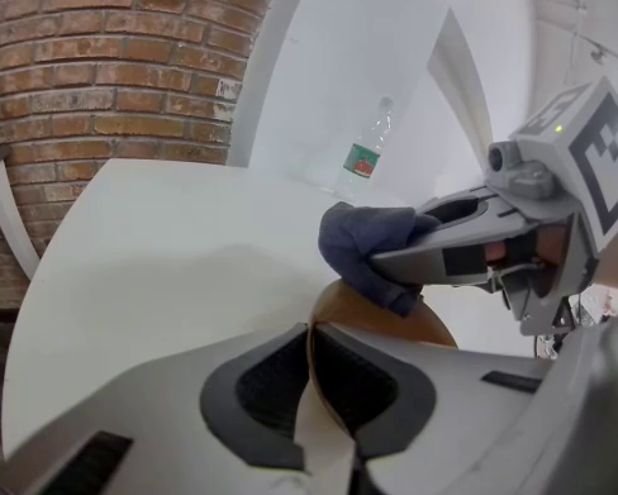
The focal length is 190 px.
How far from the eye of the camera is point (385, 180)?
925 mm

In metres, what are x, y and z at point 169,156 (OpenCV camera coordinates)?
(-0.355, -0.227, 0.381)

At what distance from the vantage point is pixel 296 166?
398 millimetres

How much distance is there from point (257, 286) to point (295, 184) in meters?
0.27

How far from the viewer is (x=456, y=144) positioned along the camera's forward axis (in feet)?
3.52

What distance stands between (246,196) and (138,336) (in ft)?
0.72

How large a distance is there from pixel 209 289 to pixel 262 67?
0.41 m

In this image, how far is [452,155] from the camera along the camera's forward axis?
113.2 centimetres

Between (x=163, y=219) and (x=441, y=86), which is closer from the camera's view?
(x=163, y=219)

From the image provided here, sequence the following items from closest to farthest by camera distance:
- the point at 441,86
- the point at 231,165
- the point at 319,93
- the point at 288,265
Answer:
1. the point at 288,265
2. the point at 319,93
3. the point at 231,165
4. the point at 441,86

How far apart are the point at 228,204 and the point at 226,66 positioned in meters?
0.38

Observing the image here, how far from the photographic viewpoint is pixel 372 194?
51.8 cm

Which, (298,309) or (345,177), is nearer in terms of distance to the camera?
(298,309)

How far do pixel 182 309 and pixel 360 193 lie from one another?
38.9 cm

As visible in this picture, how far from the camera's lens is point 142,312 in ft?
0.33

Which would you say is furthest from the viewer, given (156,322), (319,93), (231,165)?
(231,165)

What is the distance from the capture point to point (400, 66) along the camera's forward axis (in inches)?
12.99

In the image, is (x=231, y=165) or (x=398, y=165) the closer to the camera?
(x=231, y=165)

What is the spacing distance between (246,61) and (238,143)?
214 mm

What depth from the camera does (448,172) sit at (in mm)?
1265

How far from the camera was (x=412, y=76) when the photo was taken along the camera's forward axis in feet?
1.20

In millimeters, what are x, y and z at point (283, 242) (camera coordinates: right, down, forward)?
(-29, -6, 216)

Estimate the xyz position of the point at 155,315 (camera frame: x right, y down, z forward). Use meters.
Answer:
(-0.101, 0.047, 0.102)
